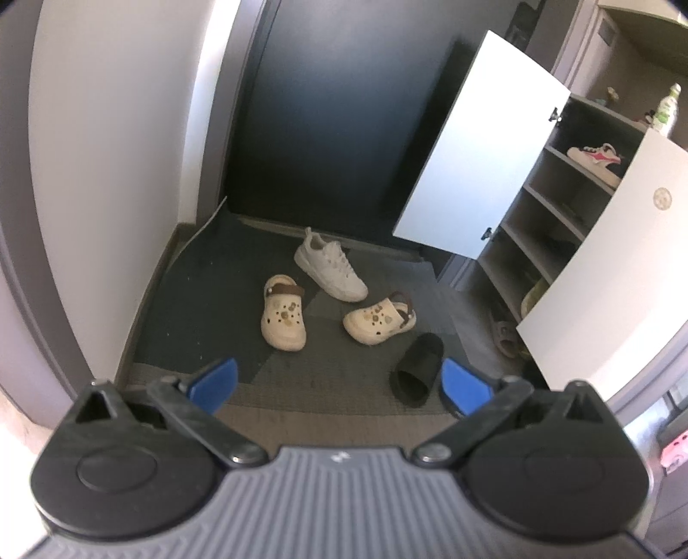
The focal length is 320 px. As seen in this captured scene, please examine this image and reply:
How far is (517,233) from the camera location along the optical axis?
1.043 meters

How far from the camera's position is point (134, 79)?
1.112ft

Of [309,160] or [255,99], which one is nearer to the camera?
[255,99]

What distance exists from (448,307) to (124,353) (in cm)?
107.6

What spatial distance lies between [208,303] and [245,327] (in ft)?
0.414

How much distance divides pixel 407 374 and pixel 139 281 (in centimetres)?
72.8

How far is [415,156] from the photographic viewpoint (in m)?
1.110

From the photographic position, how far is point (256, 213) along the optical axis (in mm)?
1173

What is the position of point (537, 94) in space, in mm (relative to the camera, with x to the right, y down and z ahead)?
(632, -621, 751)

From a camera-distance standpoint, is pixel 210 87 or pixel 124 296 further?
pixel 210 87

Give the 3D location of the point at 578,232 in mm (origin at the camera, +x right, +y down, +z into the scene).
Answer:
(703, -160, 751)

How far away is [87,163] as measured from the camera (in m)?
0.298

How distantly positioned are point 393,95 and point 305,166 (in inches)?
15.90

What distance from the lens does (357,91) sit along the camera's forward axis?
3.043 ft

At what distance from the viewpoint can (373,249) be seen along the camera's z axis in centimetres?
130.5

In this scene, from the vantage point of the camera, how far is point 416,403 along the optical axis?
782mm

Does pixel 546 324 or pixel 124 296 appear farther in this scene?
pixel 546 324

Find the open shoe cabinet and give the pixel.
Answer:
[554, 240]
